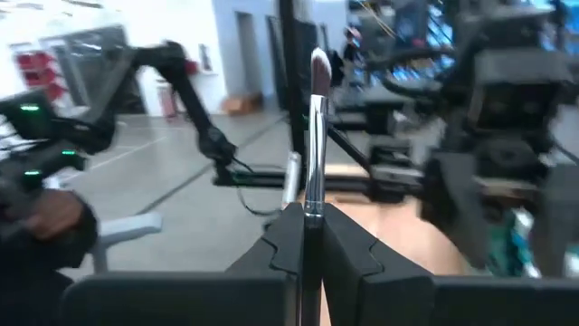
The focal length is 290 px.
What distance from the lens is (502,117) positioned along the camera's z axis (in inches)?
7.96

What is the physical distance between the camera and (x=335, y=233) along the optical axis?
7.9 cm

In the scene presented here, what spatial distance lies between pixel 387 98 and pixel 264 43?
5.13 m

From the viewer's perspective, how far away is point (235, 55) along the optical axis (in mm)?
5487

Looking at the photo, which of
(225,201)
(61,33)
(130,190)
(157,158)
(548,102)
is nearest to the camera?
(548,102)

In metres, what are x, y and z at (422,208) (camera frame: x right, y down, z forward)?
(0.104, 0.033, 0.222)

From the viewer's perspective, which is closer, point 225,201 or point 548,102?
point 548,102

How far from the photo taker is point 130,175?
3.39 metres

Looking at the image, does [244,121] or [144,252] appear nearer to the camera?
[144,252]

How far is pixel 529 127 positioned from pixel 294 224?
0.21 meters

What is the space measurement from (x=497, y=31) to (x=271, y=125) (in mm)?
4469

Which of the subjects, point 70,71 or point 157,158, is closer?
point 157,158

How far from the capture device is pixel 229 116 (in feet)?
18.14

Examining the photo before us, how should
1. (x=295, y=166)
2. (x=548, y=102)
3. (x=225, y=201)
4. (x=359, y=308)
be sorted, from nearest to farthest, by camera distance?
(x=359, y=308) → (x=548, y=102) → (x=295, y=166) → (x=225, y=201)

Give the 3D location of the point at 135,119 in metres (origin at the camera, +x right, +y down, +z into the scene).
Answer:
(-3.192, -0.943, 6.152)

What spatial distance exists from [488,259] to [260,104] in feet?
19.23

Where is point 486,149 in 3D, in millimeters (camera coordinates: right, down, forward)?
(143, -11, 208)

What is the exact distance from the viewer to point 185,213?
2.44 m

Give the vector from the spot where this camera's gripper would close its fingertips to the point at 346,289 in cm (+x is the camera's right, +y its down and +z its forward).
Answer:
(0.4, 1.1, -3.9)

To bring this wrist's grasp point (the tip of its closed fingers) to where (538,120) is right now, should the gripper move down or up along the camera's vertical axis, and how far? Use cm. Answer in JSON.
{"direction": "up", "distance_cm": 4.8}

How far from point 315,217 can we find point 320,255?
0.47 inches

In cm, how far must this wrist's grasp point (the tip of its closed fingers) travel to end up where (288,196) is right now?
60.3

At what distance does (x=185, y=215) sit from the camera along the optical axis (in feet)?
7.86

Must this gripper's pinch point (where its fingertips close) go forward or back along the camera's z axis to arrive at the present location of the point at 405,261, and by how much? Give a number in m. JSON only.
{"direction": "back", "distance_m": 0.046}

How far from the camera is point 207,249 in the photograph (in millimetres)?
1947

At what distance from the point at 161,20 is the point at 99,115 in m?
5.67

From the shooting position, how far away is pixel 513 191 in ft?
0.65
